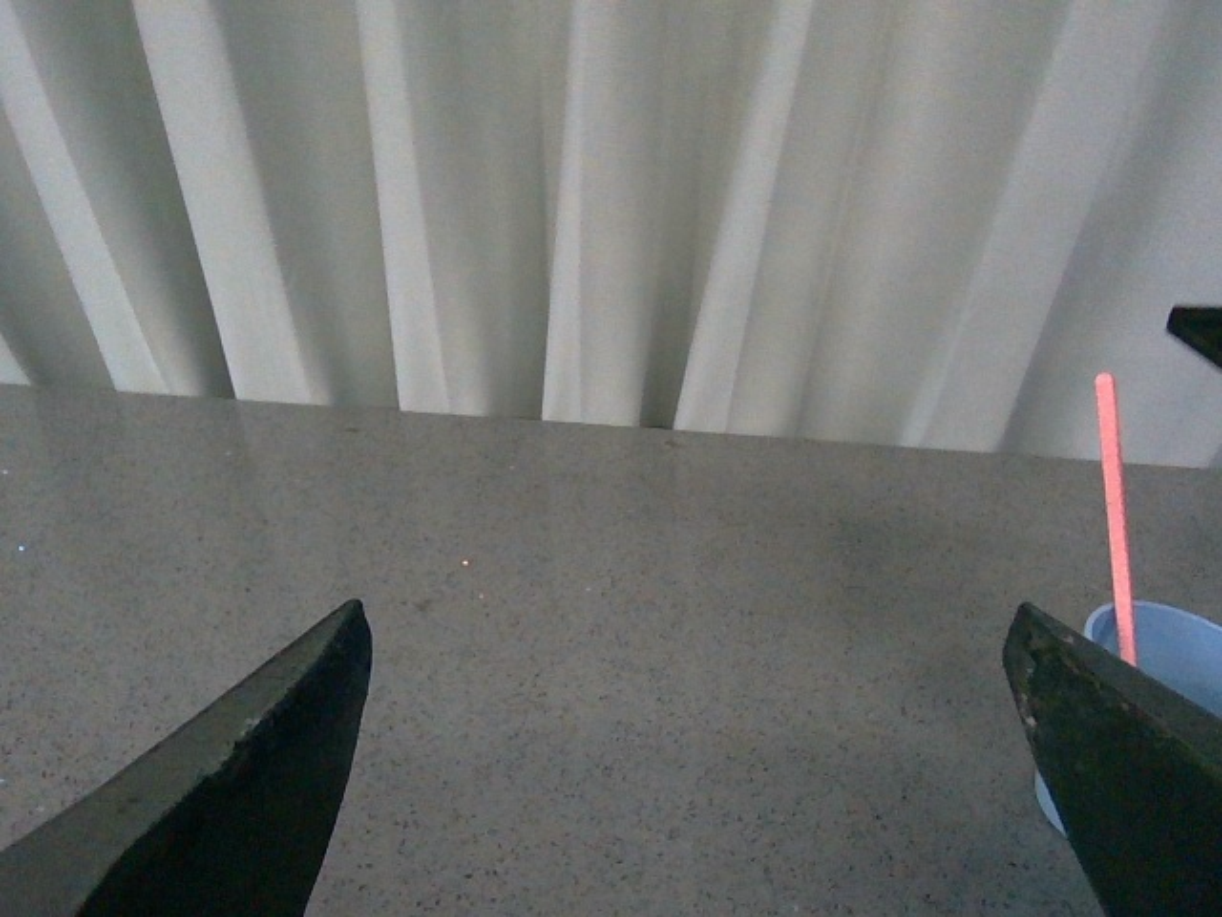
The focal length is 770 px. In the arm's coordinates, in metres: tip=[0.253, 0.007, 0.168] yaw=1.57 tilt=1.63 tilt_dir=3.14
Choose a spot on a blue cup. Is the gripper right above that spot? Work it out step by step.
Blue cup: pixel (1177, 640)
Where the gripper would land: below the image
Offset right in the image ≈ 0.257 m
Offset up in the image ≈ 0.192 m
Image right, in the arm's axes = (cos(yaw), sin(yaw)) = (cos(1.57), sin(1.57)) = (0.001, 1.000)
Image up, in the arm's axes = (-sin(yaw), cos(yaw)) = (-1.000, 0.001)
Move = offset right × image right + offset up × image up = 0.257 × (0.001, 1.000) + 0.192 × (-1.000, 0.001) = (-0.192, 0.257) m
Goal = tip + move = (0.253, 0.007) + (-0.192, 0.257) = (0.061, 0.264) m
Length of the move = √((-0.192)² + 0.257²) = 0.321 m
Lined up (within 0.02 m)? 0.321 ≥ 0.02, so no
